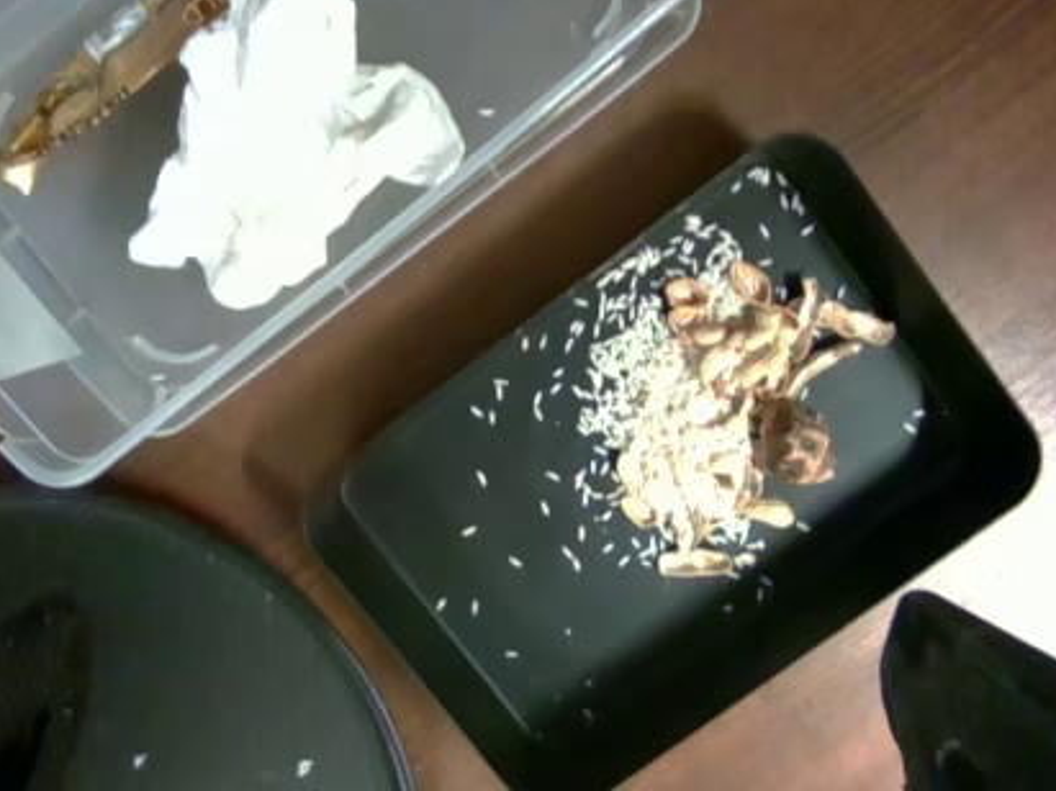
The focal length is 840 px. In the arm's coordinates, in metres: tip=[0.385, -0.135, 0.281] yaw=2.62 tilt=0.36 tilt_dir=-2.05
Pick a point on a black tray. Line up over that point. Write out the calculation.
Black tray: at (646, 648)
Where the gripper would land: (494, 359)
Offset right in the picture ≈ 0.073 m
Offset up in the picture ≈ -0.136 m
Picture right, in the arm's axes = (cos(yaw), sin(yaw)) = (cos(2.62), sin(2.62)) = (-0.867, 0.498)
Picture up, in the arm's axes = (-sin(yaw), cos(yaw)) = (-0.498, -0.867)
Move = offset right × picture right + offset up × picture up = 0.073 × (-0.867, 0.498) + (-0.136) × (-0.498, -0.867) = (0.004, 0.154) m
New position = tip + move = (0.385, -0.135) + (0.004, 0.154) = (0.389, 0.019) m
Length of the move = √(0.004² + 0.154²) = 0.154 m
Already lined up (within 0.02 m)? 0.154 ≥ 0.02, so no
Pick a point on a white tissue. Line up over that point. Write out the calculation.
White tissue: at (309, 124)
Where the gripper would land: (494, 359)
Offset right in the picture ≈ -0.074 m
Offset up in the picture ≈ 0.098 m
Picture right, in the arm's axes = (cos(yaw), sin(yaw)) = (cos(2.62), sin(2.62)) = (-0.867, 0.498)
Picture up, in the arm's axes = (-sin(yaw), cos(yaw)) = (-0.498, -0.867)
Move = offset right × picture right + offset up × picture up = -0.074 × (-0.867, 0.498) + 0.098 × (-0.498, -0.867) = (0.015, -0.122) m
New position = tip + move = (0.385, -0.135) + (0.015, -0.122) = (0.400, -0.257) m
Length of the move = √(0.015² + (-0.122)²) = 0.123 m
Already lined up (within 0.02 m)? 0.123 ≥ 0.02, so no
